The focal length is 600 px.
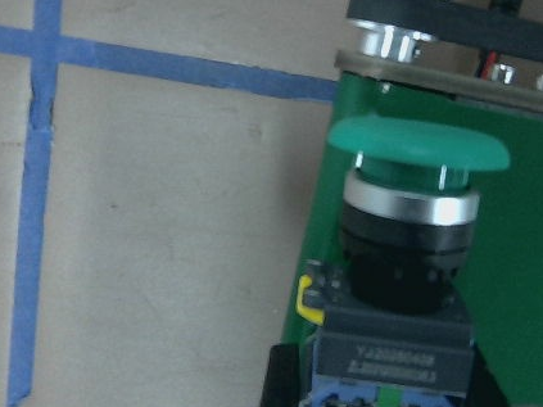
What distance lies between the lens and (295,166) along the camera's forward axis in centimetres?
22.9

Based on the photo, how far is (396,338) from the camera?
0.128m

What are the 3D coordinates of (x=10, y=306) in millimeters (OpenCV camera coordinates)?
(-104, 41, 252)

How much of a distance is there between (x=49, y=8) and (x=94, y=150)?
5.4 centimetres

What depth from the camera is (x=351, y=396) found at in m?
0.130

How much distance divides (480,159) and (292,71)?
107mm

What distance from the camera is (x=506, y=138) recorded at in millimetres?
166

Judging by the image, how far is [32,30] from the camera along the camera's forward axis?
0.727 ft

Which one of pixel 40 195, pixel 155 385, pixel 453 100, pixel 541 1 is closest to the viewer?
pixel 453 100

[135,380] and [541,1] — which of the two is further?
[135,380]

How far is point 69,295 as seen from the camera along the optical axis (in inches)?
9.84

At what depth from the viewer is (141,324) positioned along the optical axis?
252 millimetres

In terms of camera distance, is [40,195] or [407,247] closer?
[407,247]

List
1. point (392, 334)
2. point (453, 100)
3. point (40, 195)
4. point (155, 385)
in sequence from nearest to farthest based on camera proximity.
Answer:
point (392, 334), point (453, 100), point (40, 195), point (155, 385)

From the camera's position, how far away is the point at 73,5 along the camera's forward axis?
218 millimetres

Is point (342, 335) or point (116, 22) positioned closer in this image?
point (342, 335)

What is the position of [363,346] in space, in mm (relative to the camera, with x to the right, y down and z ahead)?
(20, 30, 128)

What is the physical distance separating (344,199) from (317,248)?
0.033 metres

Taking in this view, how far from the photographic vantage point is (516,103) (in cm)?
15.6

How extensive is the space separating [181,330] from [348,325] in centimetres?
13.6

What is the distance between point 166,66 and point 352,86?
86 millimetres

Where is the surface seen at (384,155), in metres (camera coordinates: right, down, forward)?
(0.025, -0.010, 0.128)

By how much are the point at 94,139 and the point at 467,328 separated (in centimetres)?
16.0
